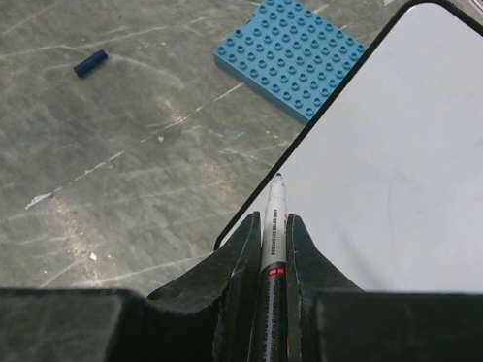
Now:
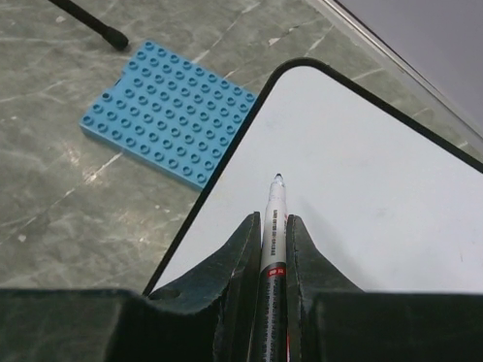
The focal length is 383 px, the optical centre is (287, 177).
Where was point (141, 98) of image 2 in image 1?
[266, 37]
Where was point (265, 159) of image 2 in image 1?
[381, 83]
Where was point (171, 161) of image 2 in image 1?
[285, 93]
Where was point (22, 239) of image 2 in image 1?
[161, 139]
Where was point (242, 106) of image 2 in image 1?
[353, 55]
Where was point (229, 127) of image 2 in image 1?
[339, 72]
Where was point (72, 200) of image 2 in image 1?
[200, 115]
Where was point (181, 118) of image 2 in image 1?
[298, 59]
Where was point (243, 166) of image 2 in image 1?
[361, 87]
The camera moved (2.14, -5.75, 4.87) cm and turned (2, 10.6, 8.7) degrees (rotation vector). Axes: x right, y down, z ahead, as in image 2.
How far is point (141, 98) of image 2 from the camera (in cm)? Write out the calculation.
Same point in image 1: (266, 37)
Lens distortion: small
Corrected for the turn = (266, 37) rotated by (-2, -10.6, -8.7) degrees = (174, 58)
Shift in y = 58 − 98 = -40 px
Pixels from centre = 58 − 177 = -119 px
Depth = (focal length × move down − pixels from centre × move ahead) / shift = (383 × (-5.75) − (-119) × 4.87) / (-40) = (-2202.25 − (-579.53)) / (-40) = -1622.72 / (-40) = 40.6 cm
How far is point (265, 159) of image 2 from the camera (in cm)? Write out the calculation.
Same point in image 1: (381, 83)
Lens distortion: small
Corrected for the turn = (381, 83) rotated by (-2, -10.6, -8.7) degrees = (294, 92)
Shift in y = 92 − 159 = -67 px
Pixels from centre = 92 − 177 = -85 px
Depth = (focal length × move down − pixels from centre × move ahead) / shift = (383 × (-5.75) − (-85) × 4.87) / (-67) = (-2202.25 − (-413.95)) / (-67) = -1788.3 / (-67) = 26.7 cm
